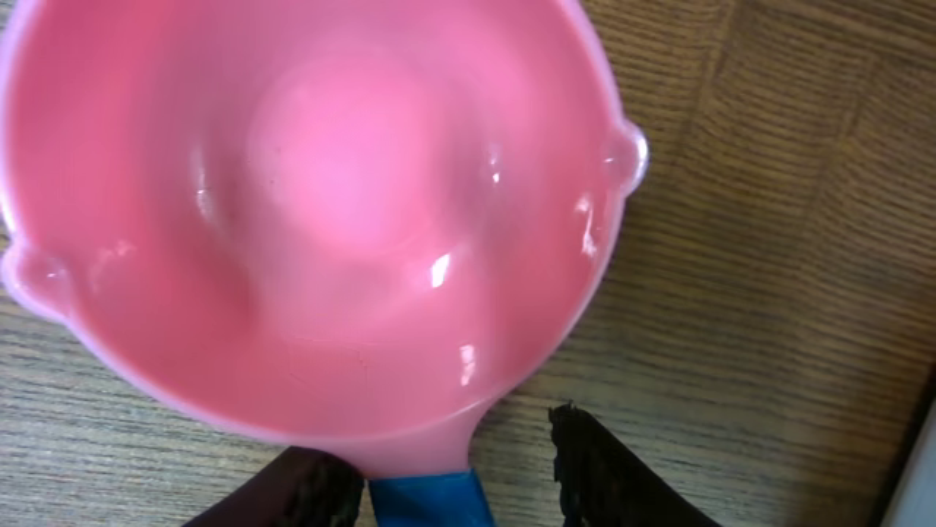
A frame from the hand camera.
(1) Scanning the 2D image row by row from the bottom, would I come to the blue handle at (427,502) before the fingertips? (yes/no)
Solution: yes
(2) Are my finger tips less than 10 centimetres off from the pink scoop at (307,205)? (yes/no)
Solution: yes
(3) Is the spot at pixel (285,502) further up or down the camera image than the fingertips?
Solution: down
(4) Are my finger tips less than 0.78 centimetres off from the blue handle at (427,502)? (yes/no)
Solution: no
